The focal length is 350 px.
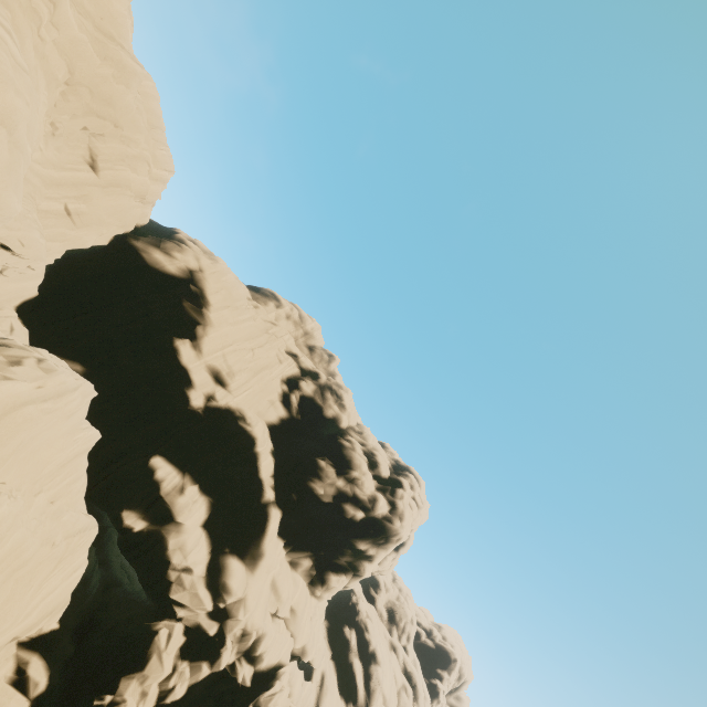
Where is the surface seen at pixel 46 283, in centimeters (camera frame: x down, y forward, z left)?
(-471, 2372, 2057)

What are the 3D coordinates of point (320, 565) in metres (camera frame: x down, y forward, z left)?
(17.31, 28.92, 2.67)

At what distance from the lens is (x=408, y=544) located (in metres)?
40.8

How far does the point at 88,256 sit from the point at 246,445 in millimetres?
17624

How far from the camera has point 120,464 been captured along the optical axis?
22.8 metres

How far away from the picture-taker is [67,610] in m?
17.0

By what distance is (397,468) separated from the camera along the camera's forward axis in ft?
127

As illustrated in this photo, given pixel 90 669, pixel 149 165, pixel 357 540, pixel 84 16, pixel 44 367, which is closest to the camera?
pixel 44 367

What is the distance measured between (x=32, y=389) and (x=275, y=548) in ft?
64.5

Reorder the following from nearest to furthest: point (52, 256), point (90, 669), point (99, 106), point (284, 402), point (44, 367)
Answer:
point (44, 367) → point (90, 669) → point (99, 106) → point (52, 256) → point (284, 402)

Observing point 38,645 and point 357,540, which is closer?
point 38,645

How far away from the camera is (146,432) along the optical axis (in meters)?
23.8

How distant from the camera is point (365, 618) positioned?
4697cm

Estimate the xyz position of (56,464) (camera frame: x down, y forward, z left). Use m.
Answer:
(4.84, 15.41, 12.93)

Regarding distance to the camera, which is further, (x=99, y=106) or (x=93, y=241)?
(x=93, y=241)

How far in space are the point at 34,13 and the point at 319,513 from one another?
1237 inches

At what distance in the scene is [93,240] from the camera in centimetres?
2269

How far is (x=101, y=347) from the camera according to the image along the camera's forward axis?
24203 mm

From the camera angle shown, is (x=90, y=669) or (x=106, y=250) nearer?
(x=90, y=669)

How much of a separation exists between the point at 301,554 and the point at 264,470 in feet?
25.1

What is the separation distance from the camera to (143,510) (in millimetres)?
21141

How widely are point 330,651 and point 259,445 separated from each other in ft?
101

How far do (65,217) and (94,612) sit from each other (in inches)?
858
